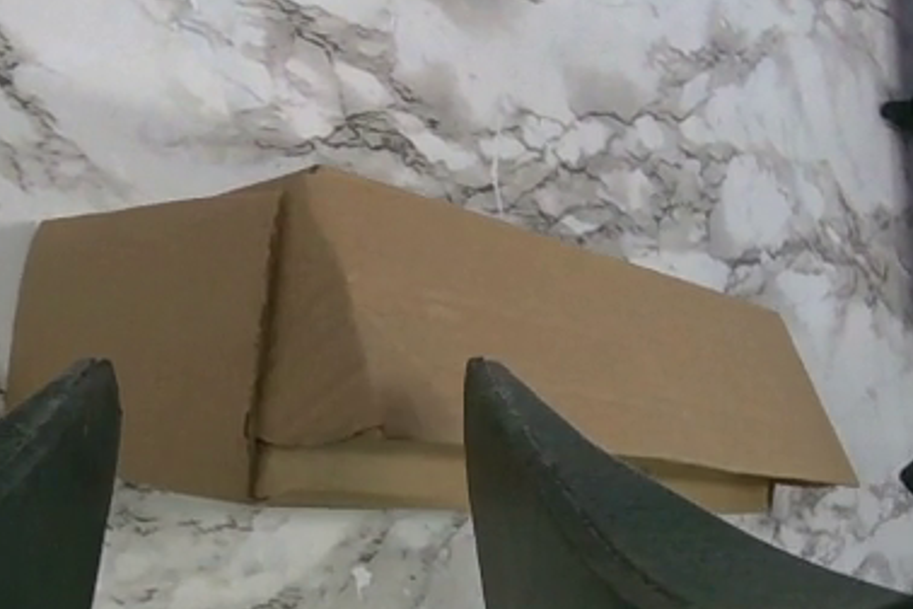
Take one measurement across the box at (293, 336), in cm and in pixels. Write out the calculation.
True span ≈ 19.8 cm
Edges: (14, 328), (792, 351)
Span in the image = √((792 - 14)² + (351 - 328)²) = 778 px
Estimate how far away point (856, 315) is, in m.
0.551
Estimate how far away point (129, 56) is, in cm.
26.2
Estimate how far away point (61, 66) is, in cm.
24.8
